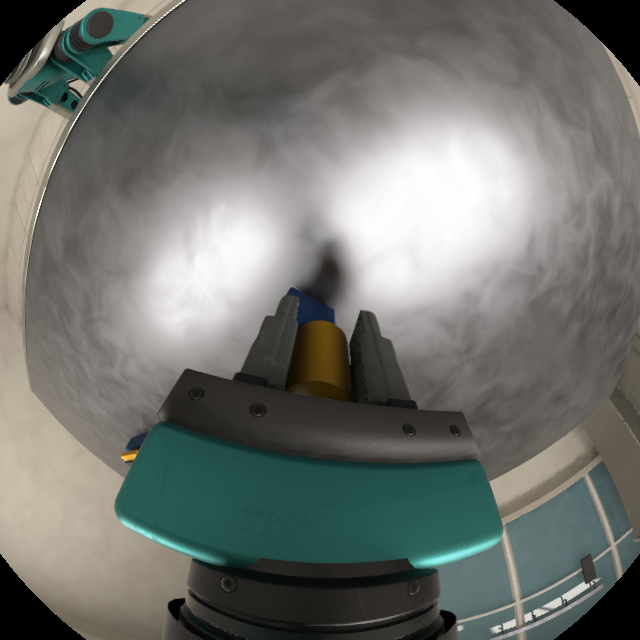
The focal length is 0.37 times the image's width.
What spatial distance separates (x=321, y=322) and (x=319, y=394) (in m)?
0.055

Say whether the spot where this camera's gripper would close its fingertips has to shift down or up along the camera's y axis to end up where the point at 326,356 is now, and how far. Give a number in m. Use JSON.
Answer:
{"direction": "down", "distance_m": 0.018}

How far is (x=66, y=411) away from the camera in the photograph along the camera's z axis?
1.361 ft

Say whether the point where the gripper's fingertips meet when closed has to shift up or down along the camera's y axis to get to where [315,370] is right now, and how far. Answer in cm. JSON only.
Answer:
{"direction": "down", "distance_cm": 2.3}

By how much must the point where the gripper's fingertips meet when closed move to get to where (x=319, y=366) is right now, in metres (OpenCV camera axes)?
(-0.004, 0.021, -0.039)

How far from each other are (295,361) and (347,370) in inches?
1.11

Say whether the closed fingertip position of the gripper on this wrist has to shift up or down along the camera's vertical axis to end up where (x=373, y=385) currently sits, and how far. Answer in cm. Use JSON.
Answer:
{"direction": "down", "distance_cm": 2.5}

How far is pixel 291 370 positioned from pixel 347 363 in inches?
1.28

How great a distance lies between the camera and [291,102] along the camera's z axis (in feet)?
0.395

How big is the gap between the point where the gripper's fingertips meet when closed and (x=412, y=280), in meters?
0.088

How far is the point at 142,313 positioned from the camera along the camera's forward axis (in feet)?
0.700

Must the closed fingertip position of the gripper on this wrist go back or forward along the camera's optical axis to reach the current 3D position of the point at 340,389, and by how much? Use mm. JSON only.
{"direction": "back", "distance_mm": 45}

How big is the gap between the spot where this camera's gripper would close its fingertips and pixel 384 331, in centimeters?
8.1

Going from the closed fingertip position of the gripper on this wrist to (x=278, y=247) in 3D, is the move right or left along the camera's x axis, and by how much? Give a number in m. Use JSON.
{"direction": "left", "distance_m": 0.036}

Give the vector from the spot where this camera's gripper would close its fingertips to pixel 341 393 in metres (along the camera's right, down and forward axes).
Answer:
(0.007, 0.034, -0.044)

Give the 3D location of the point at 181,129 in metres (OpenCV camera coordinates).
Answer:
(-0.112, -0.154, 0.126)

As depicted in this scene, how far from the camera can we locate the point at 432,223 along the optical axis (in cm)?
16.2

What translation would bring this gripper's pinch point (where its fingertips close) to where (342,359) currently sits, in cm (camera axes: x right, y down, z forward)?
(0.9, 2.0, -2.6)

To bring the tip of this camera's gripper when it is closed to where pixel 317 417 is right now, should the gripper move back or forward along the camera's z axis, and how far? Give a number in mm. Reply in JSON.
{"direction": "back", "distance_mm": 93}

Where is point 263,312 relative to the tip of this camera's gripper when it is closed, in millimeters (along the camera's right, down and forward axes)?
(-54, -8, 54)
